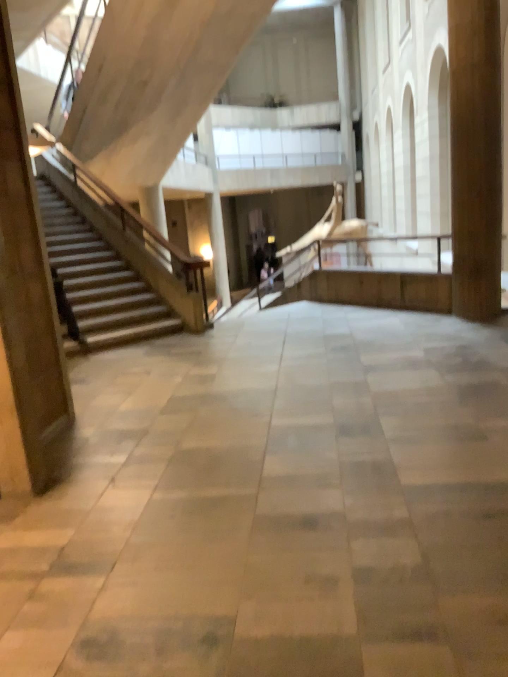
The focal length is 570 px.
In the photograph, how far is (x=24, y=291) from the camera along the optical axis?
3.75 metres

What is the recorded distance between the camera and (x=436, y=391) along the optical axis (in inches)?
174

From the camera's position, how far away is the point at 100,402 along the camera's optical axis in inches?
189

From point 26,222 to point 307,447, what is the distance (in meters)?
2.51

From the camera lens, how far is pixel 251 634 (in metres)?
2.08

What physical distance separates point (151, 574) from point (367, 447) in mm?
1627

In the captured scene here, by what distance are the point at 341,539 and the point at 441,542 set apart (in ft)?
1.46

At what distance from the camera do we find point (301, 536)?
2.67 m

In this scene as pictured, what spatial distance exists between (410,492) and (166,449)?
163 centimetres

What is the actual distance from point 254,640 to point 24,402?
6.13ft

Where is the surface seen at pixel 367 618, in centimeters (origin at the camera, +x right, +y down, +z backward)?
(43, 107, -211)

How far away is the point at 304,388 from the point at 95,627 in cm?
290

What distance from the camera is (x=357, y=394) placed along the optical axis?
456 cm

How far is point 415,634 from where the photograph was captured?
2.02 m

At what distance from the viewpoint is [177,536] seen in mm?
2758

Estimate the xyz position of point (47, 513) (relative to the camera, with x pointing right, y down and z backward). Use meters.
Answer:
(-1.12, 0.99, -3.09)

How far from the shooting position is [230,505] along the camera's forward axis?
3.02m

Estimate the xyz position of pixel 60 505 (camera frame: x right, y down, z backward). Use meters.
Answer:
(-1.07, 0.97, -3.16)
